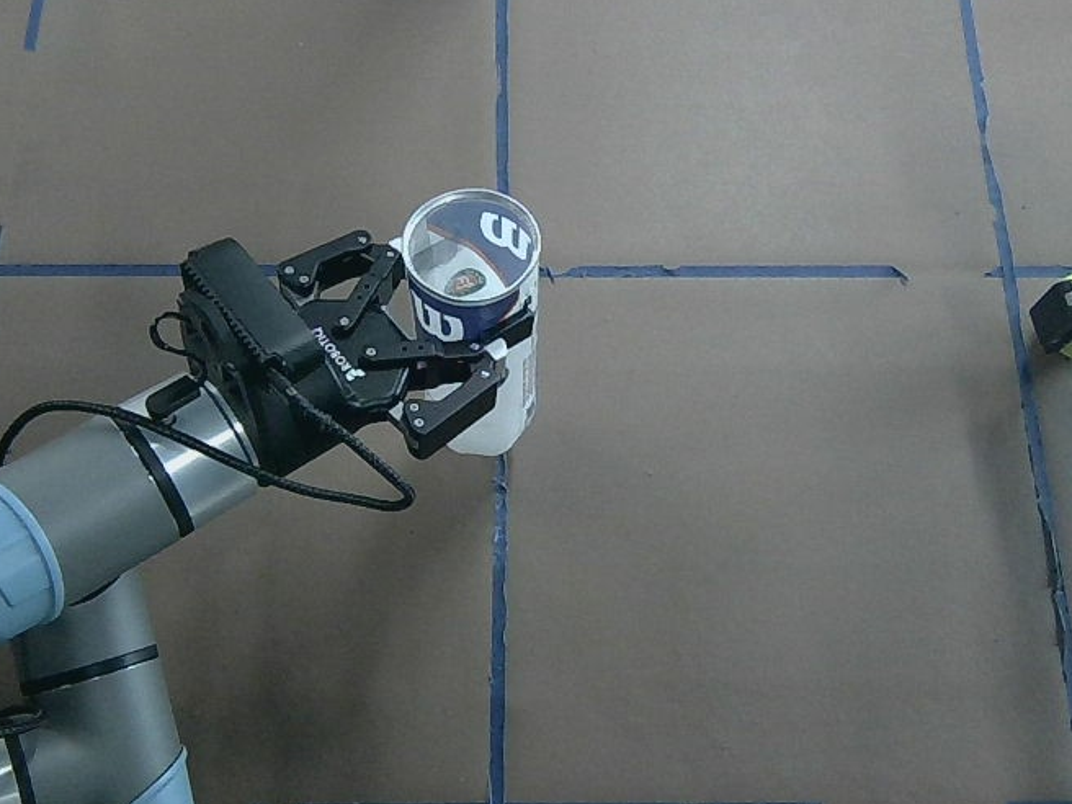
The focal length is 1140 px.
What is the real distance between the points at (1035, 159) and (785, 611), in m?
0.438
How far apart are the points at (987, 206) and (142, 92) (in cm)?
70.0
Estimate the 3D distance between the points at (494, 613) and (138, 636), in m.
0.251
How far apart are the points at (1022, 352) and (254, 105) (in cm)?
64.5
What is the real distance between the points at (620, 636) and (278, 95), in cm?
52.0
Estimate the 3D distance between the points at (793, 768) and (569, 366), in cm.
32.6
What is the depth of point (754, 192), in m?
0.928
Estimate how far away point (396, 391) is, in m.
0.619
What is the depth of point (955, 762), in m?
0.769
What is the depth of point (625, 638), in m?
0.795
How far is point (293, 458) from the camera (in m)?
0.605
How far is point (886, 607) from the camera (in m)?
0.806
